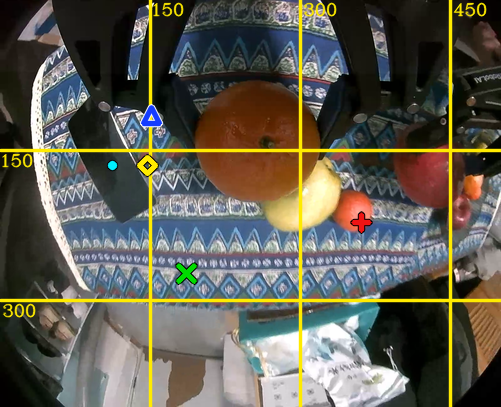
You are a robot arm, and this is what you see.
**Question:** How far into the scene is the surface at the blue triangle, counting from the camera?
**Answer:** Its depth is about 2.7 inches.

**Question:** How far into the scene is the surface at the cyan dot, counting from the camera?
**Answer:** About 6.7 inches from the camera.

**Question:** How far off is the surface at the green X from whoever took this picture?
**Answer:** Roughly 9.4 inches from the viewpoint.

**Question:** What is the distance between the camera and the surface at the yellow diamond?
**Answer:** It's 7.3 inches away.

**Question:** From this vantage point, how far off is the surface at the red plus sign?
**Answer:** It's about 7.1 inches away.

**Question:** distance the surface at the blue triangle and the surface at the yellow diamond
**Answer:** Roughly 5.5 inches.

